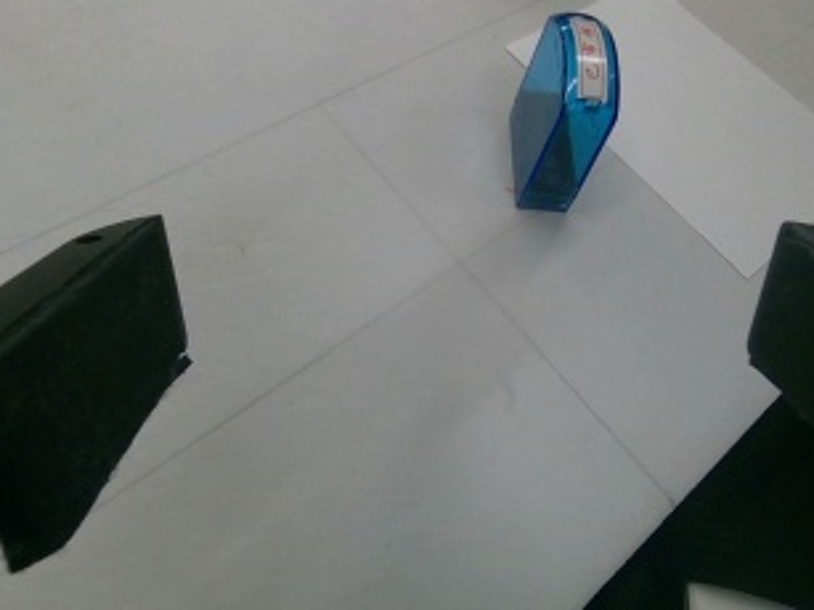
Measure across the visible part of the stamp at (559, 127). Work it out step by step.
Real size ≈ 6.8 cm
Edges: (533, 207), (596, 18)
Apparent size = √((596 − 533)² + (207 − 18)²) = 199 px
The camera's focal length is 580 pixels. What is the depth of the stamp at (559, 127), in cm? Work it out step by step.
Depth = focal length × real size ÷ apparent size = 580 × 6.8 ÷ 199 = 19.8 cm
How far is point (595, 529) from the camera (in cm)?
17.6
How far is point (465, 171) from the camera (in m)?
0.232
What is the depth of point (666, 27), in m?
0.290
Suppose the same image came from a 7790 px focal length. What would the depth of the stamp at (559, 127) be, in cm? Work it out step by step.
Depth = focal length × real size ÷ apparent size = 7790 × 6.8 ÷ 199 = 266.2 cm
